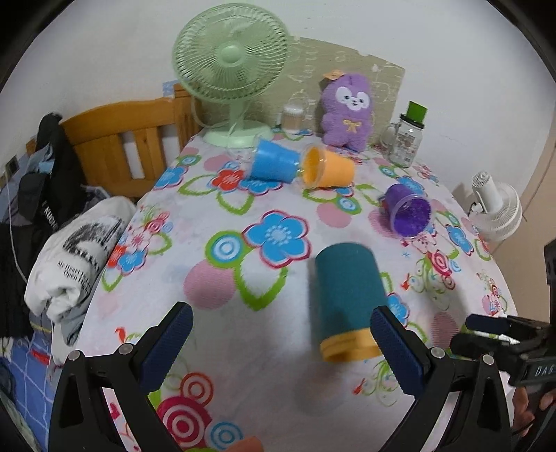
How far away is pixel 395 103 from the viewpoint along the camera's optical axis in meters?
0.478

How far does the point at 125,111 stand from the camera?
0.428 meters

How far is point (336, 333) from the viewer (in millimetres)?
149

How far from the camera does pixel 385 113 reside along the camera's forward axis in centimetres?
51.0

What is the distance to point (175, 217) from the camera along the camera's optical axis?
0.903 ft

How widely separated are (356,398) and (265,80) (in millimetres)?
495

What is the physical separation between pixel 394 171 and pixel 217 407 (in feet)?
1.878

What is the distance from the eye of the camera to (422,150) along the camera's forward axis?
588mm

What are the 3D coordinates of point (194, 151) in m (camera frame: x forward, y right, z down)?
(0.416, -0.188, -0.201)

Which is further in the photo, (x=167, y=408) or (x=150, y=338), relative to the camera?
(x=167, y=408)

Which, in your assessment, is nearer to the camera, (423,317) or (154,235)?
(423,317)

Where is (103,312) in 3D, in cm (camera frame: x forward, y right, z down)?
(16.8, -19.6, 7.7)

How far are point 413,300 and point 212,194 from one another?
1.061 feet

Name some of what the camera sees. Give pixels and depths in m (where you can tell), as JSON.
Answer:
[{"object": "green desk fan", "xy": [231, 66], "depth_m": 0.269}, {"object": "blue cup", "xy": [275, 162], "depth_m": 0.317}, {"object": "white fan", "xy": [497, 205]}, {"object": "purple cup", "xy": [408, 207]}, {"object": "orange cup", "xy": [327, 167], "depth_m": 0.307}, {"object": "green lid", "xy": [416, 112], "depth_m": 0.381}]

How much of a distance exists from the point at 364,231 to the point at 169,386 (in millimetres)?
307

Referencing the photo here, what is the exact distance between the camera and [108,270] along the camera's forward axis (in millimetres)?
203

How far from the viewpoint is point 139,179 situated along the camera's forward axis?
2.092 ft

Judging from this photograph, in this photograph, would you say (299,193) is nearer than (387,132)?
Yes
